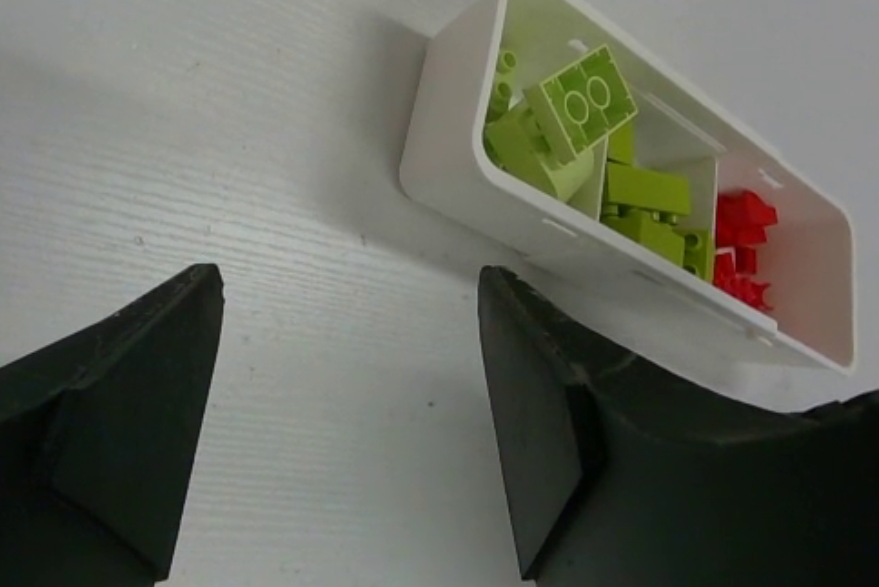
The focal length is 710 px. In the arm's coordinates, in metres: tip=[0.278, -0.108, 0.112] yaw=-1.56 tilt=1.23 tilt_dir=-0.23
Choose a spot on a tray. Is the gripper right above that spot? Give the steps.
Tray: pixel (456, 148)
Spot straight below the gripper: (186, 324)
Offset right in the picture ≈ 0.077 m
Offset up in the picture ≈ 0.062 m
Picture right, in the arm's axes = (cos(yaw), sin(yaw)) = (cos(-1.56), sin(-1.56)) = (0.011, -1.000)
Picture up, in the arm's axes = (-sin(yaw), cos(yaw)) = (1.000, 0.011)
Move = offset right × picture right + offset up × picture up = 0.077 × (0.011, -1.000) + 0.062 × (1.000, 0.011) = (0.063, -0.076) m
Goal = tip + move = (0.278, -0.108) + (0.063, -0.076) = (0.341, -0.184) m
Distance to move = √(0.063² + (-0.076)²) = 0.099 m
Lined up (within 0.02 m)? 0.099 ≥ 0.02, so no
